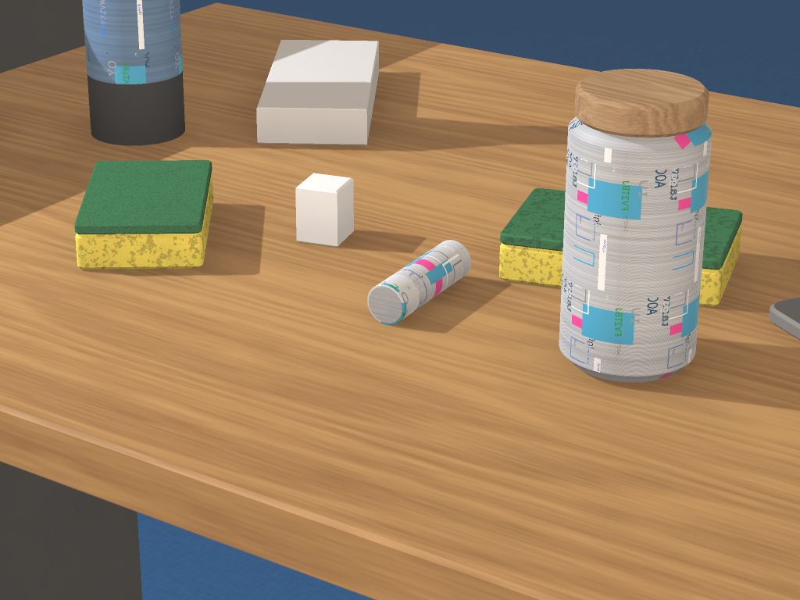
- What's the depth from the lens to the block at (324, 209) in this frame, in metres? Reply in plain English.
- Roughly 0.994 meters from the viewpoint.
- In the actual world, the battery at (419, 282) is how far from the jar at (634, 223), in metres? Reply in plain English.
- Somewhere around 0.140 meters.
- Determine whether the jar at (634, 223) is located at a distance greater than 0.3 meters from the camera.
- Yes.
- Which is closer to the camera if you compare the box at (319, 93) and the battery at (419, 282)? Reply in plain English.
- Should be the battery.
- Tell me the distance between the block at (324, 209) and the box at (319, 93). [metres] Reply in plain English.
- approx 0.205 meters
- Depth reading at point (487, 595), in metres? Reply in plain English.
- Its depth is about 0.698 meters.
